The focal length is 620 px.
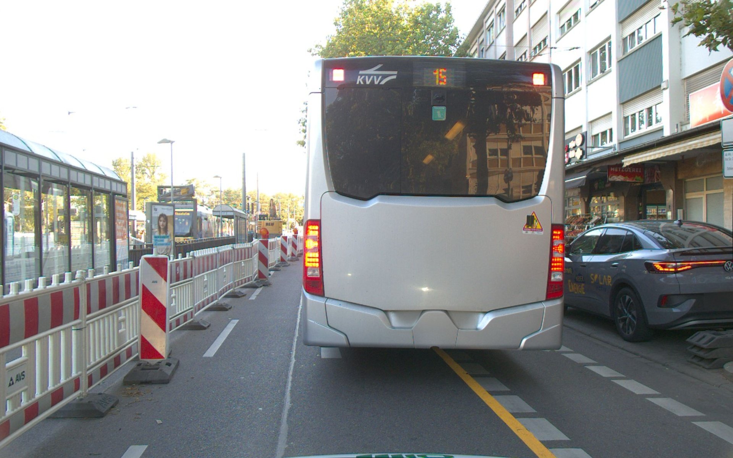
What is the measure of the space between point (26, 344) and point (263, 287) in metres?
11.9

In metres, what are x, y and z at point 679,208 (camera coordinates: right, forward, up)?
(9.41, 18.91, 0.50)

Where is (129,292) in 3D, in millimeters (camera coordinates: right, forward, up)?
(-2537, 6450, -671)

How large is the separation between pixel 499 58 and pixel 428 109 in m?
0.84

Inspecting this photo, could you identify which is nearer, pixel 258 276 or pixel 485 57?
pixel 485 57

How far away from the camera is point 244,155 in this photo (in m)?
58.2

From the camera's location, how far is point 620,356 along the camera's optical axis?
762 cm

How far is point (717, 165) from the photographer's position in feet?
56.0

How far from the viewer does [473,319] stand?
5.75 m

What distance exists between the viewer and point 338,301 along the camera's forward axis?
5697mm

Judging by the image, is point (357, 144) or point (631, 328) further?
point (631, 328)

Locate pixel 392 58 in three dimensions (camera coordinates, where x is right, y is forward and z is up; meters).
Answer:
(0.19, 5.77, 1.49)

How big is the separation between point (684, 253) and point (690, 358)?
50.4 inches

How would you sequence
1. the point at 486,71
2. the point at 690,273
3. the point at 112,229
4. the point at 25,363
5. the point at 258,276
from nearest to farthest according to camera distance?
1. the point at 25,363
2. the point at 486,71
3. the point at 690,273
4. the point at 112,229
5. the point at 258,276

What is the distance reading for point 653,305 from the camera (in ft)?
26.3

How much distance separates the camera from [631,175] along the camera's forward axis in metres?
20.0

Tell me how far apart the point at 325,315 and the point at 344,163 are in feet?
4.43

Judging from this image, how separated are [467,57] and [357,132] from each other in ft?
4.15

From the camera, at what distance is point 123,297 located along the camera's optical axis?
20.1 feet

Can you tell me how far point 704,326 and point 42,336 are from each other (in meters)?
7.41

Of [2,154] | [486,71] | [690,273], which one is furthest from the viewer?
[2,154]

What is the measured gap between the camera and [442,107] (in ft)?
18.8

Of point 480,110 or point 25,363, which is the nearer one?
point 25,363
